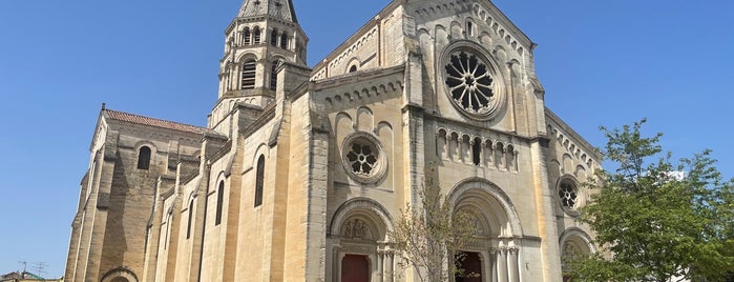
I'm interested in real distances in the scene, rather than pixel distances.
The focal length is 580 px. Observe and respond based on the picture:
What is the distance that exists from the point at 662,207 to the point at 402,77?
1044 centimetres

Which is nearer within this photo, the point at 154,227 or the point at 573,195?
the point at 573,195

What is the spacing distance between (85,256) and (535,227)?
29.2 m

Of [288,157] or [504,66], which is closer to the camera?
[288,157]

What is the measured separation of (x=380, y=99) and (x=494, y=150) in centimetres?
586

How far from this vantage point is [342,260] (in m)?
20.5

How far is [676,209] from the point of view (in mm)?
19062

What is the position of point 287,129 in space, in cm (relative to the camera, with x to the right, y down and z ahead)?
(-299, -41, 2178)

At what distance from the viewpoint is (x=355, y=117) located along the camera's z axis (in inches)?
856

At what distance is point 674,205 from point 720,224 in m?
1.55

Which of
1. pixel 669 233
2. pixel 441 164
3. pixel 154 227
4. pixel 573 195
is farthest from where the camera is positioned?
pixel 154 227

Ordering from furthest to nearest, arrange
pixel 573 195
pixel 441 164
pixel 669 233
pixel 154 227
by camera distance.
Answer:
1. pixel 154 227
2. pixel 573 195
3. pixel 441 164
4. pixel 669 233

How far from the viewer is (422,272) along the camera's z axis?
20.6m

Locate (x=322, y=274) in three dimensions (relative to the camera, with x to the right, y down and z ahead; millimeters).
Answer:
(-1422, 4283, 18766)

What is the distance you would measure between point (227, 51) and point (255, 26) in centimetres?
314

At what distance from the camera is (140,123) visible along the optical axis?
1694 inches

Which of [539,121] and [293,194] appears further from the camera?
[539,121]

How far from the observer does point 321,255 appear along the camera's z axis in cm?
1897

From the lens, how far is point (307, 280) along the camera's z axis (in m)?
18.4

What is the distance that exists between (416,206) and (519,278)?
231 inches

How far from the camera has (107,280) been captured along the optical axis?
3753 centimetres

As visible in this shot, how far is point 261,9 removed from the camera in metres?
43.5

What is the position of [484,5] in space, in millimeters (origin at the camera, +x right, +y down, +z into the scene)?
(5582, -6405, 27625)
